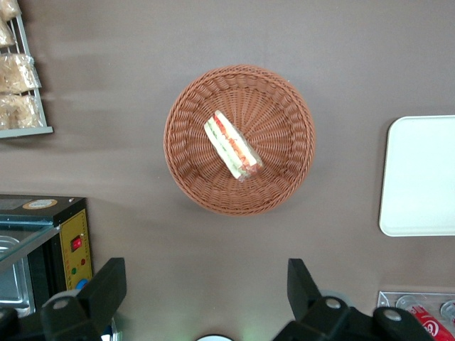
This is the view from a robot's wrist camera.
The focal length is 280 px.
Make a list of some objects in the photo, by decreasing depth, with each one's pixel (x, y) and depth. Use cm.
red soda can: [409, 302]; 65.6 cm
white tray: [418, 198]; 60.3 cm
plastic wrapped bread: [22, 111]; 56.0 cm
brown wicker basket: [272, 115]; 55.8 cm
plastic wrapped bread: [4, 109]; 55.1 cm
gray metal rack: [15, 24]; 54.2 cm
plastic wrapped bread: [18, 72]; 54.1 cm
wrapped sandwich: [243, 163]; 47.3 cm

